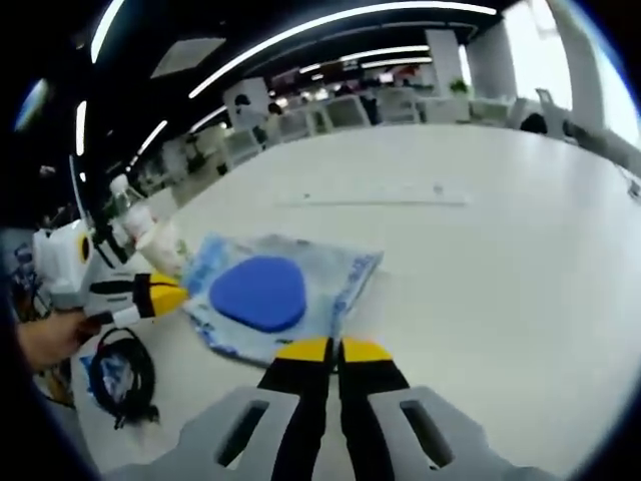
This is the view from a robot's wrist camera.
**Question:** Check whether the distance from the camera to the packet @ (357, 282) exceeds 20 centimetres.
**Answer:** No.

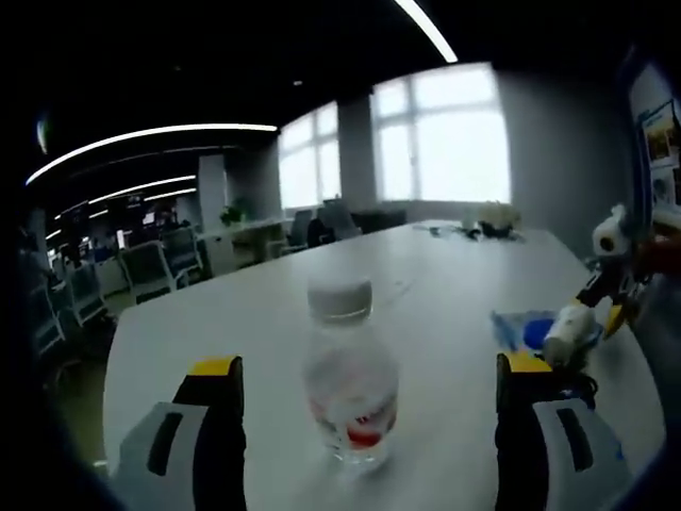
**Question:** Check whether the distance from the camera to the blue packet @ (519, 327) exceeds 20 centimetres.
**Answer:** Yes.

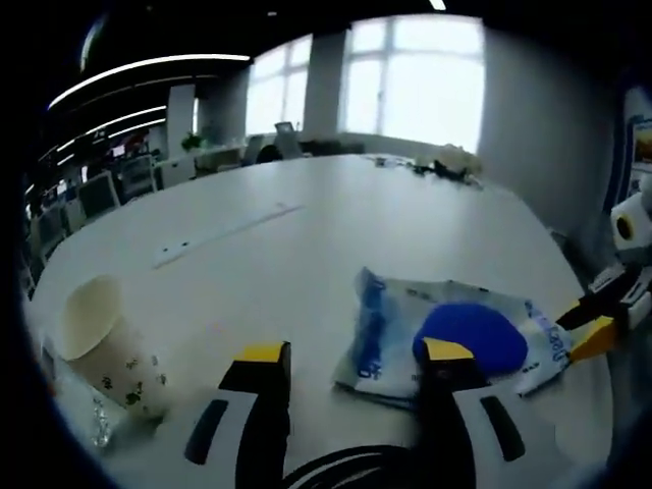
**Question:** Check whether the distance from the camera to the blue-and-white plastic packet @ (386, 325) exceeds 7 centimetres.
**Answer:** Yes.

